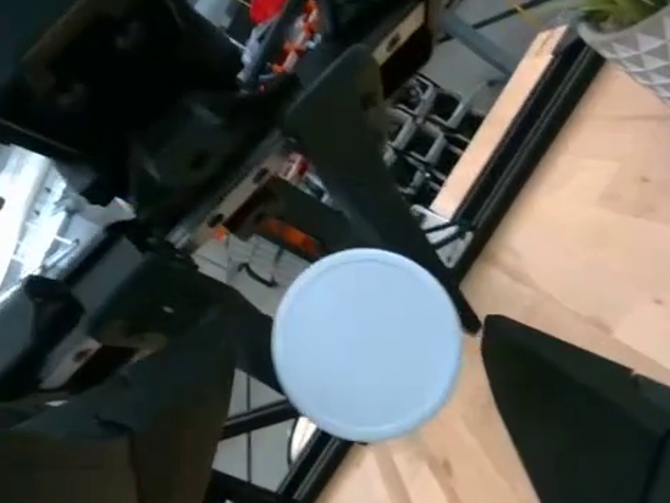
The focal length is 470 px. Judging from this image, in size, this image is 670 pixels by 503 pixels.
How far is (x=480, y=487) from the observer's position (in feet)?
1.292

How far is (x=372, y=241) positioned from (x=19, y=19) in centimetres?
9.9

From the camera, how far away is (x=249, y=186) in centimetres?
15.7

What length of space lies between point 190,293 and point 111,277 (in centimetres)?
2.2

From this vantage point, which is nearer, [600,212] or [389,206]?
[389,206]

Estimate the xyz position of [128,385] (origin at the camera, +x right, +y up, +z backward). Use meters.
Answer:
(-0.031, -0.020, -0.068)

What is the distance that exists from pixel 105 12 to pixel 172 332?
8.6 centimetres

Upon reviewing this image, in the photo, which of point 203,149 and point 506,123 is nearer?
point 203,149

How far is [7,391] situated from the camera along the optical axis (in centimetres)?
12.7

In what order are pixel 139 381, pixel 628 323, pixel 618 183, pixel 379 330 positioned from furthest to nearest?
pixel 618 183
pixel 628 323
pixel 379 330
pixel 139 381

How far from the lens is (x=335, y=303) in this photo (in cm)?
10.5

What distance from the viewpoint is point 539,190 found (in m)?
0.511

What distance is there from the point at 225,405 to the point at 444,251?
49.2 cm

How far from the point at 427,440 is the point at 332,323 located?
16.73 inches

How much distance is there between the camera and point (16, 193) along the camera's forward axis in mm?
3537

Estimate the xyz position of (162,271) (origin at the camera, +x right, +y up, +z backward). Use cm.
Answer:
(-4.9, -0.6, -13.0)

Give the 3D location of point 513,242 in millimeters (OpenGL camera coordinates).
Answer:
(191, 9, -509)

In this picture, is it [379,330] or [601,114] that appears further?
[601,114]

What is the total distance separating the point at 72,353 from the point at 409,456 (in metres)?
0.431

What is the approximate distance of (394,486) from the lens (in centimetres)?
49.0

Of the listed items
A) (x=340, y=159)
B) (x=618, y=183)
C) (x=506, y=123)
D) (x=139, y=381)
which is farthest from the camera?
(x=506, y=123)

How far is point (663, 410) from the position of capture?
2.54 inches

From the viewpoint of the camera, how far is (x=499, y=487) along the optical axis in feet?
1.243
